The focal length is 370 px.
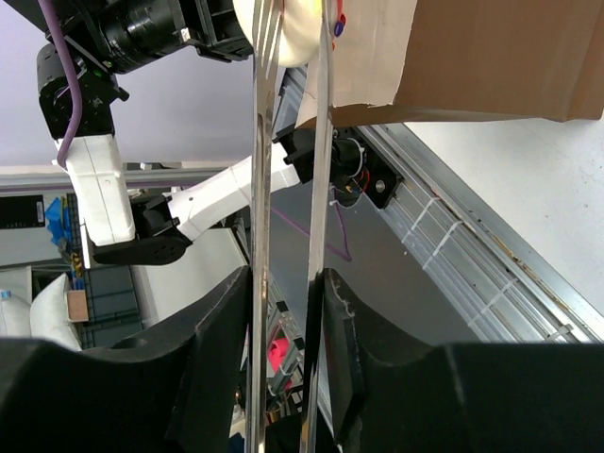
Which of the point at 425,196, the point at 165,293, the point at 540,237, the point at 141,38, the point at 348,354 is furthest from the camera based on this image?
the point at 165,293

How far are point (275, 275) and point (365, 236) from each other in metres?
0.40

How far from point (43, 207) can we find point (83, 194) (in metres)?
0.54

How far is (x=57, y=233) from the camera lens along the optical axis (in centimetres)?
272.2

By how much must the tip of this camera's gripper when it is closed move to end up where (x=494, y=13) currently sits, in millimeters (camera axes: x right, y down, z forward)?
(118, -144, 64)

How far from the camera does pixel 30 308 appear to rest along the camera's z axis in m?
2.25

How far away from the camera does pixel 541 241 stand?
0.40 meters

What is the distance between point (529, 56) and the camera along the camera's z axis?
0.819ft

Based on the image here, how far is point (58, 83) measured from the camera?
1.087 ft

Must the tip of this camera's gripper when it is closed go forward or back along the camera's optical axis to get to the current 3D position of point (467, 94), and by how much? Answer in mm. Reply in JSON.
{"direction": "forward", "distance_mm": 70}

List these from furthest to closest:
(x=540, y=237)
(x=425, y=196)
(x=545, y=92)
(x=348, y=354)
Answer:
(x=425, y=196) > (x=540, y=237) > (x=545, y=92) > (x=348, y=354)

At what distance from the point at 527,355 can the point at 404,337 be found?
0.155ft

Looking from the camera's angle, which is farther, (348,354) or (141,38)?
(141,38)

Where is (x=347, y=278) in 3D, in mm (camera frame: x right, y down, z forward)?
(88, 90, 714)

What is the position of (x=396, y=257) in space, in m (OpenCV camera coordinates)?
(0.152, 0.040, 0.594)

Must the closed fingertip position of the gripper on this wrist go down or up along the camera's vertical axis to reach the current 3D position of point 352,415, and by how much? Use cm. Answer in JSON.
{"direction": "down", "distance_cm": 1.8}

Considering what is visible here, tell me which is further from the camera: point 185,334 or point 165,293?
point 165,293

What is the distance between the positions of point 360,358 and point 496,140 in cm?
44.5

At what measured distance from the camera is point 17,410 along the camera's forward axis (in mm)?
33

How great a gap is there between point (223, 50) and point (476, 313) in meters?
0.43

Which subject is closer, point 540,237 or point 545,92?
point 545,92

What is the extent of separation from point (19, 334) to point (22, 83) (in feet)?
6.89

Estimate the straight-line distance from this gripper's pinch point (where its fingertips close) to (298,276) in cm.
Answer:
73.9

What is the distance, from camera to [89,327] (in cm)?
218.2

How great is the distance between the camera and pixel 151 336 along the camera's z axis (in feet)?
0.25

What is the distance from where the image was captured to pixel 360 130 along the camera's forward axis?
24.86 inches

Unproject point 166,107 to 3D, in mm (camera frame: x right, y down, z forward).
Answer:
(-272, -251, 737)
